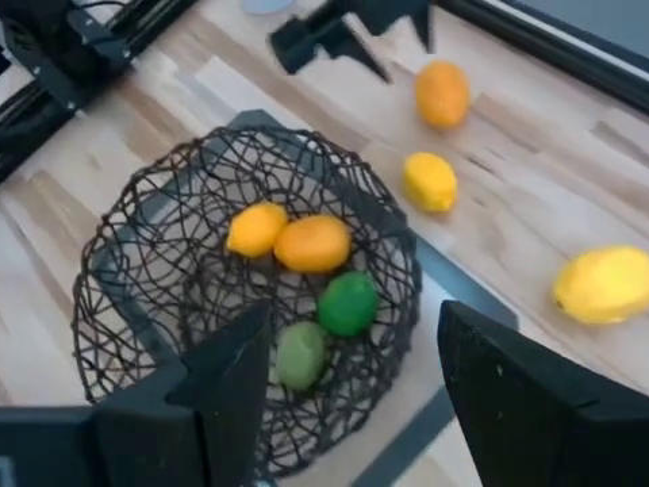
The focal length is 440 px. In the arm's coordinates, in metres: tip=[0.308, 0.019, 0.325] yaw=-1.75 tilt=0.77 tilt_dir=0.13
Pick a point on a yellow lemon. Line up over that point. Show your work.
Yellow lemon: pixel (258, 223)
Where the gripper would land: (424, 393)
Error right in the picture ≈ -0.148 m
Error up in the picture ≈ 0.162 m
Picture right, in the arm's axes = (cos(yaw), sin(yaw)) = (cos(-1.75), sin(-1.75)) = (-0.178, -0.984)
Picture up, in the arm's axes = (-sin(yaw), cos(yaw)) = (0.984, -0.178)
Move = error right × picture right + error up × picture up = -0.148 × (-0.178, -0.984) + 0.162 × (0.984, -0.178) = (0.186, 0.117) m
Target = tip + move = (0.308, 0.019) + (0.186, 0.117) = (0.494, 0.136) m
Length of the move = √(0.186² + 0.117²) = 0.220 m
Lined up before the move (within 0.02 m)? 0.220 ≥ 0.02, so no
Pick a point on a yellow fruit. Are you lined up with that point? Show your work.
Yellow fruit: pixel (610, 284)
Where the gripper would land: (424, 393)
Error right in the picture ≈ 0.157 m
Error up in the picture ≈ 0.079 m
Picture right, in the arm's axes = (cos(yaw), sin(yaw)) = (cos(-1.75), sin(-1.75)) = (-0.178, -0.984)
Picture up, in the arm's axes = (-sin(yaw), cos(yaw)) = (0.984, -0.178)
Move = error right × picture right + error up × picture up = 0.157 × (-0.178, -0.984) + 0.079 × (0.984, -0.178) = (0.050, -0.169) m
Target = tip + move = (0.308, 0.019) + (0.050, -0.169) = (0.358, -0.150) m
Length of the move = √(0.050² + (-0.169)²) = 0.176 m
Lined up (within 0.02 m)? 0.176 ≥ 0.02, so no
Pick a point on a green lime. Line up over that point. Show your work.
Green lime: pixel (349, 298)
Where the gripper would land: (424, 393)
Error right in the picture ≈ -0.057 m
Error up in the picture ≈ 0.079 m
Picture right, in the arm's axes = (cos(yaw), sin(yaw)) = (cos(-1.75), sin(-1.75)) = (-0.178, -0.984)
Picture up, in the arm's axes = (-sin(yaw), cos(yaw)) = (0.984, -0.178)
Move = error right × picture right + error up × picture up = -0.057 × (-0.178, -0.984) + 0.079 × (0.984, -0.178) = (0.088, 0.042) m
Target = tip + move = (0.308, 0.019) + (0.088, 0.042) = (0.396, 0.061) m
Length of the move = √(0.088² + 0.042²) = 0.098 m
Lined up before the move (within 0.02 m)? 0.098 ≥ 0.02, so no
